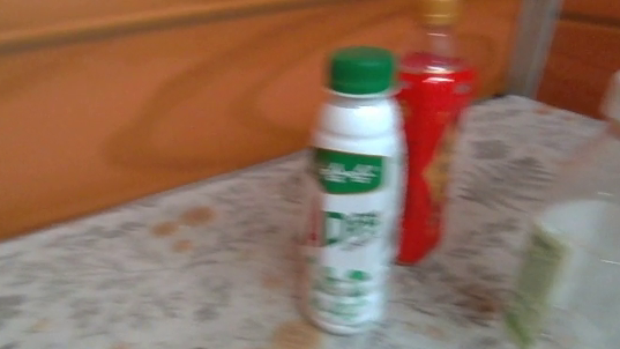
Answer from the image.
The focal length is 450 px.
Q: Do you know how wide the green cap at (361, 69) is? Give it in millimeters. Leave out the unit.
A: 35
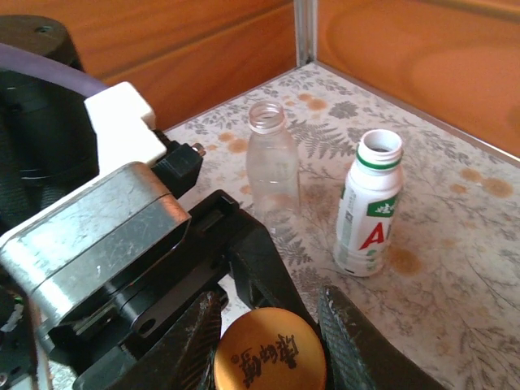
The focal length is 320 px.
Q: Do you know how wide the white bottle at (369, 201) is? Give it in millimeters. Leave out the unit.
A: 52
